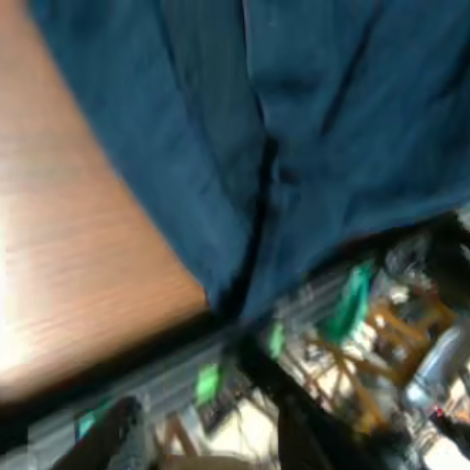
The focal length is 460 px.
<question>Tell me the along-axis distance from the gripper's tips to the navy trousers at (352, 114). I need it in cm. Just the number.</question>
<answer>20.8</answer>
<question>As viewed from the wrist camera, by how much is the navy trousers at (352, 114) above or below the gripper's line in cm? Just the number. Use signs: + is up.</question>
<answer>2.8</answer>
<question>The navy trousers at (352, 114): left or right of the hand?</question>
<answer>right</answer>
